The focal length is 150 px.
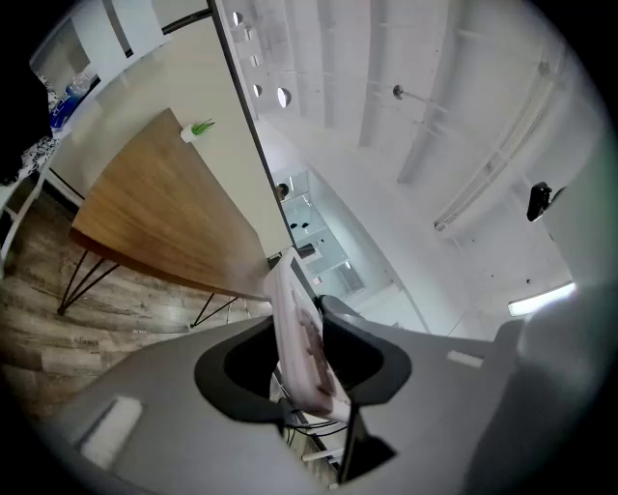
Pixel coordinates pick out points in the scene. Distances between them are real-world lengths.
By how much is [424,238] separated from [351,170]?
6.883ft

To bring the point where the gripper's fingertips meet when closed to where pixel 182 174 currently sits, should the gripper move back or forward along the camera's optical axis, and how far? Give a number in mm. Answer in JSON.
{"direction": "forward", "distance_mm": 220}

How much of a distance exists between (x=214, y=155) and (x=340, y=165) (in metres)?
3.204

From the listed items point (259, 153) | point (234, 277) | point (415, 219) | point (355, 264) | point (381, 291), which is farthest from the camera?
point (355, 264)

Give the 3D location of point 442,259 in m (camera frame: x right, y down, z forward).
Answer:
(2.368, 0.240, 2.001)

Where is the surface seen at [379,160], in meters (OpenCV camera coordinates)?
(1.717, -2.039, 2.996)

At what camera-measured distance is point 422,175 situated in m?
2.228

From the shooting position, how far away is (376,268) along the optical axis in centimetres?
382.9

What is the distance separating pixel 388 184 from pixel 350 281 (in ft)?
8.983

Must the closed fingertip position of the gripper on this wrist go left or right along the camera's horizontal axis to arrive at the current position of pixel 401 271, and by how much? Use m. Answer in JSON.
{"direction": "right", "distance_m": 1.482}

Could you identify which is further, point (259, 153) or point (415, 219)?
point (415, 219)

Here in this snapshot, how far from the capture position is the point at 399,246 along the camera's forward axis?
87.70 inches

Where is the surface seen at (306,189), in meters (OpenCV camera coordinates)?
(-0.027, -1.975, 4.846)

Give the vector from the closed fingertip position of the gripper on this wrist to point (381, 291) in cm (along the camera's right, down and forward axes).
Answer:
(198.5, 116.8, 344.2)

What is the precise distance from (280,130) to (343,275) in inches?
198.10

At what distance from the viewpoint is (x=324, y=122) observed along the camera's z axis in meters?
3.460

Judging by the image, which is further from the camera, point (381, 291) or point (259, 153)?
point (381, 291)

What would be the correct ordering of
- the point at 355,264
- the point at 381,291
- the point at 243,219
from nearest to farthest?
the point at 243,219, the point at 381,291, the point at 355,264

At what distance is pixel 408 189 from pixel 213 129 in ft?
11.304

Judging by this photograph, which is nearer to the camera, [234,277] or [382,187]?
[234,277]

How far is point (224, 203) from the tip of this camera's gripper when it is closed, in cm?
72.7

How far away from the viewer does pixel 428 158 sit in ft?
6.412

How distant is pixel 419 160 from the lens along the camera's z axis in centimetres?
213.3

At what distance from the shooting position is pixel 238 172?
671 mm

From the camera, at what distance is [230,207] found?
72.3 cm

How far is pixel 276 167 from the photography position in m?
3.839

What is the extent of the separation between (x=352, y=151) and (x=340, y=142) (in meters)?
0.521
